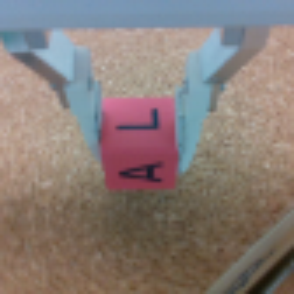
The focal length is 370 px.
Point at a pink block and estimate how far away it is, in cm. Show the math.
Position in the image: (138, 148)
Endpoints: (103, 143), (173, 143)
Apparent size = 173 - 103 = 70 px
Actual size ~ 3.2 cm
Depth = focal length * actual size / apparent size = 370 * 3.2 / 70 = 16.9 cm
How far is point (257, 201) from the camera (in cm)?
21.4
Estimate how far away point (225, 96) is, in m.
0.265
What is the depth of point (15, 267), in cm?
19.4
